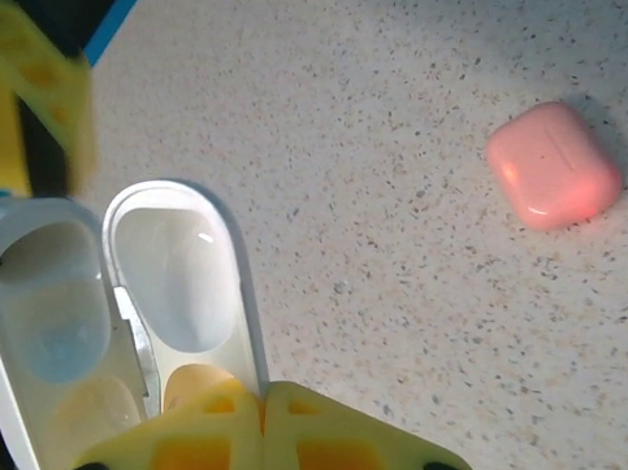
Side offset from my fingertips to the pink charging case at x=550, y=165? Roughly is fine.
That's 13 centimetres right.
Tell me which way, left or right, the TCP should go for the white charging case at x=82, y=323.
The white charging case at x=82, y=323? left.
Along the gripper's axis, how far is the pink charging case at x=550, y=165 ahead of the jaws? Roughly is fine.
Estimated 15 centimetres.
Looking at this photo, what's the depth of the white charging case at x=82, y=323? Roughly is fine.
Depth: 10 centimetres.
